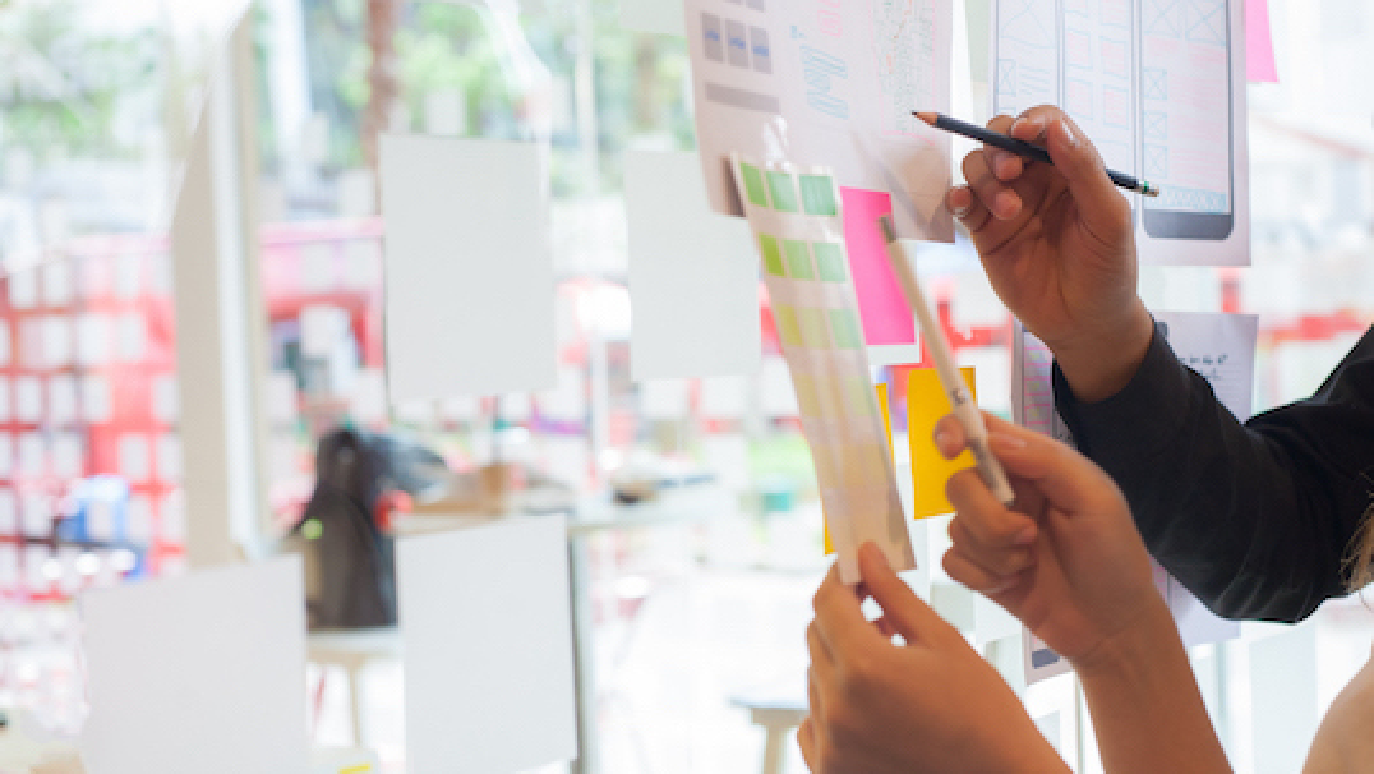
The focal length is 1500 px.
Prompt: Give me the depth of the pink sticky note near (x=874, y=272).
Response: About 779 mm.

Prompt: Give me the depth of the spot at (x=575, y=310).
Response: About 776 mm.

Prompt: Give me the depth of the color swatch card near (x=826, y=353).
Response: About 623 mm.

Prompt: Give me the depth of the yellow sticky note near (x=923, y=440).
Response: About 789 mm.

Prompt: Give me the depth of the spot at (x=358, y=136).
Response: About 767 mm.

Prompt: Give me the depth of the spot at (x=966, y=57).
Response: About 829 mm.

